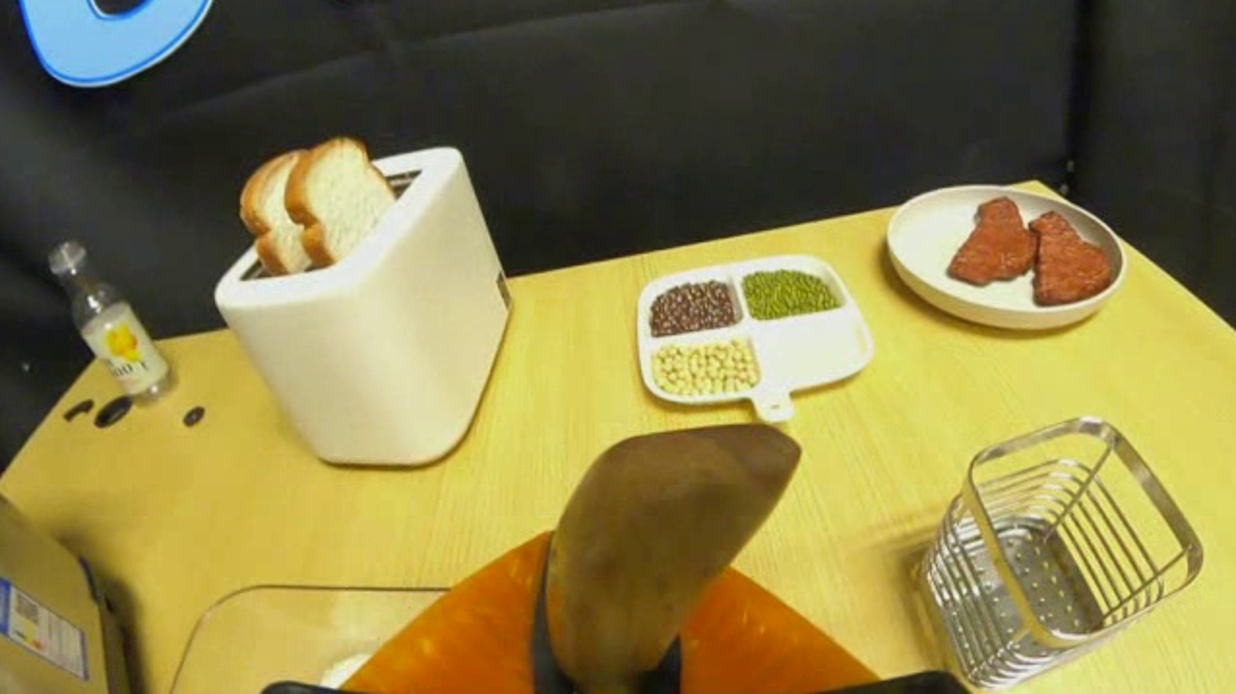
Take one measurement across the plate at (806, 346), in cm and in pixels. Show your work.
Real size ≈ 16.4 cm
Edges: (640, 360), (866, 324)
Size in pixels = √((866 − 640)² + (360 − 324)²) = 229 px
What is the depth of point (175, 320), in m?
0.630
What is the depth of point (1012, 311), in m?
0.351
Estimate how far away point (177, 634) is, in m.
0.251
